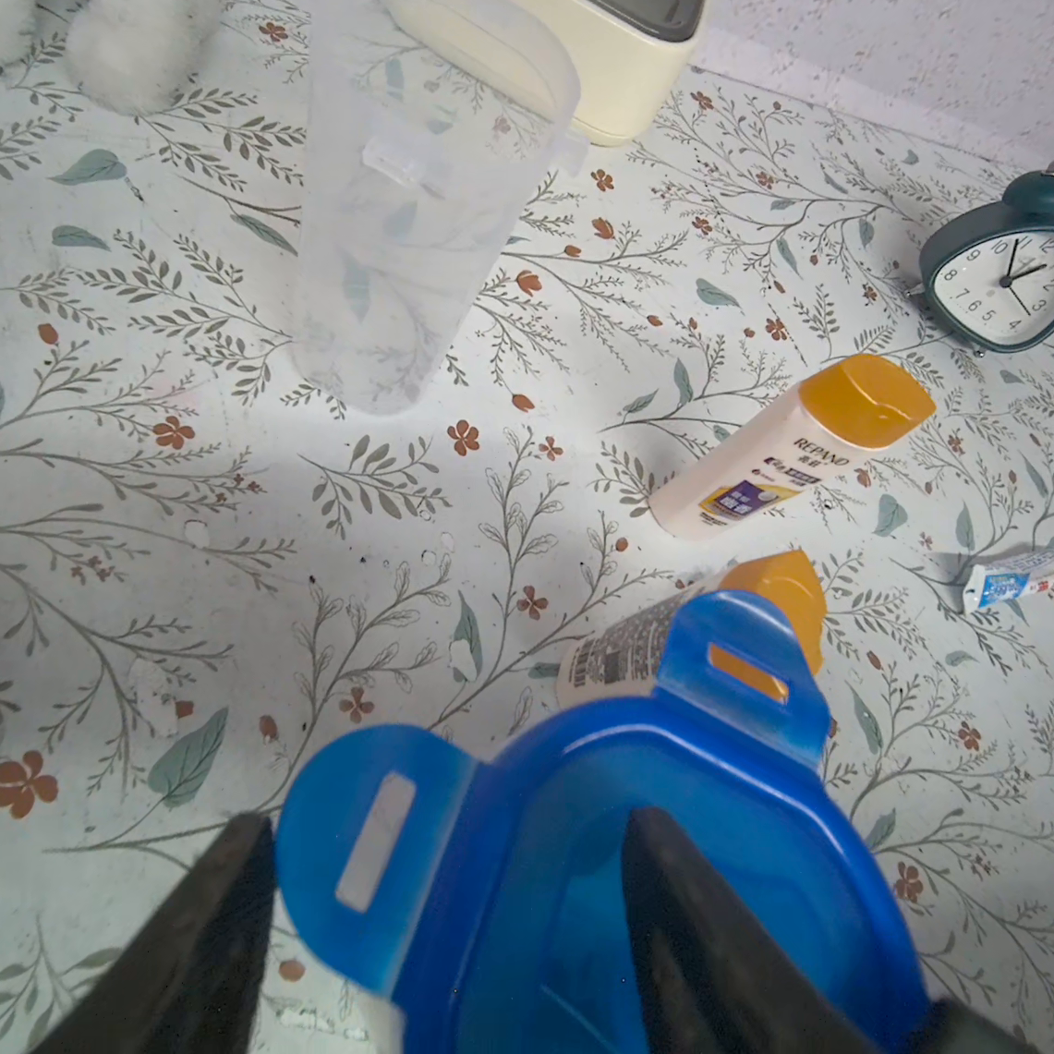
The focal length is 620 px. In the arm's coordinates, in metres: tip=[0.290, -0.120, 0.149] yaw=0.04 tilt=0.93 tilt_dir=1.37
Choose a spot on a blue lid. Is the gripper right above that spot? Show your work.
Blue lid: at (478, 925)
Where the gripper would land: (464, 845)
Error right in the image ≈ 0.000 m
Error up in the image ≈ -0.009 m
Image right, in the arm's axes = (cos(yaw), sin(yaw)) = (cos(0.04), sin(0.04)) = (0.999, 0.040)
Image up, in the arm's axes = (-sin(yaw), cos(yaw)) = (-0.040, 0.999)
Move = error right × image right + error up × image up = 0.000 × (0.999, 0.040) + (-0.009) × (-0.040, 0.999) = (0.000, -0.009) m
Goal = tip + move = (0.290, -0.120) + (0.000, -0.009) = (0.290, -0.129) m
Length of the move = √(0.000² + (-0.009)²) = 0.009 m
Lined up (within 0.02 m)? 0.009 < 0.02, so yes
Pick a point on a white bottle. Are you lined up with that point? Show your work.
White bottle: at (860, 405)
Where the gripper would land: (464, 845)
Error right in the image ≈ 0.153 m
Error up in the image ≈ 0.120 m
Image right, in the arm's axes = (cos(yaw), sin(yaw)) = (cos(0.04), sin(0.04)) = (0.999, 0.040)
Image up, in the arm's axes = (-sin(yaw), cos(yaw)) = (-0.040, 0.999)
Move = error right × image right + error up × image up = 0.153 × (0.999, 0.040) + 0.120 × (-0.040, 0.999) = (0.148, 0.126) m
Goal = tip + move = (0.290, -0.120) + (0.148, 0.126) = (0.438, 0.006) m
Length of the move = √(0.148² + 0.126²) = 0.194 m
Lined up (within 0.02 m)? 0.194 ≥ 0.02, so no
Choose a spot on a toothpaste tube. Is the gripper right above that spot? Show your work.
Toothpaste tube: at (1020, 575)
Where the gripper would land: (464, 845)
Error right in the image ≈ 0.364 m
Error up in the image ≈ 0.109 m
Image right, in the arm's axes = (cos(yaw), sin(yaw)) = (cos(0.04), sin(0.04)) = (0.999, 0.040)
Image up, in the arm's axes = (-sin(yaw), cos(yaw)) = (-0.040, 0.999)
Move = error right × image right + error up × image up = 0.364 × (0.999, 0.040) + 0.109 × (-0.040, 0.999) = (0.359, 0.123) m
Goal = tip + move = (0.290, -0.120) + (0.359, 0.123) = (0.649, 0.003) m
Length of the move = √(0.359² + 0.123²) = 0.379 m
Lined up (within 0.02 m)? 0.379 ≥ 0.02, so no
